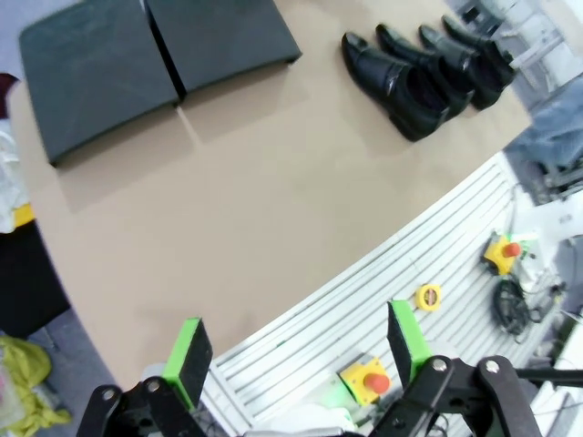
Give the 3D distance separating point column 255, row 349 and point column 281, row 337.
My estimate is 56 millimeters.
What distance separates point column 207, row 241 from the camera?
It's 470 millimeters away.
please estimate depth for point column 485, row 137
Roughly 700 millimeters.
Where along the depth axis is point column 403, row 49, counting from the camera?
623 millimeters or so.
Point column 101, row 195 from point column 65, row 140, distance?
102 millimeters
How much distance separates the camera from point column 65, row 140?
About 376 millimeters.
